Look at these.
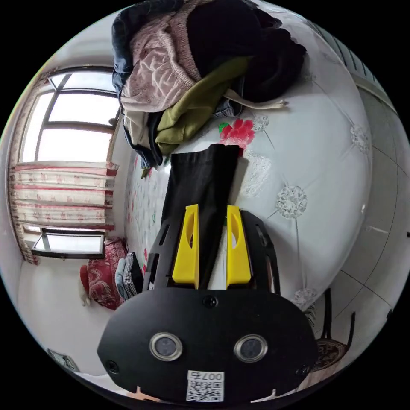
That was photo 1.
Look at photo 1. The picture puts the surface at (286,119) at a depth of 108 millimeters.
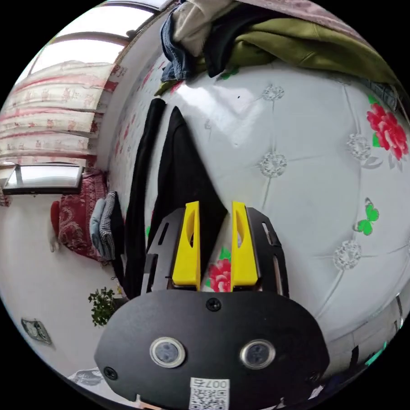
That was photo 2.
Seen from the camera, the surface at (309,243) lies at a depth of 109 millimeters.
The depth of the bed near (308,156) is 110 millimeters.
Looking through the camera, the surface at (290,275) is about 119 millimeters away.
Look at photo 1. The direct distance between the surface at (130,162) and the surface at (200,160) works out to 1780 millimeters.
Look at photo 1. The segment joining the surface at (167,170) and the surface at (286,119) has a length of 362 millimeters.
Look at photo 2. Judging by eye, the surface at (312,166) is 108 millimeters from the camera.
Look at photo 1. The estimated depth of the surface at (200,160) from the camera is 217 millimeters.
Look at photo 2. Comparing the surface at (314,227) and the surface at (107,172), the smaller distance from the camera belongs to the surface at (314,227).
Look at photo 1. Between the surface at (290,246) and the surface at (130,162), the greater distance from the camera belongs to the surface at (130,162).
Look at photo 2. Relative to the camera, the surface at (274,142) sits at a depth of 137 millimeters.
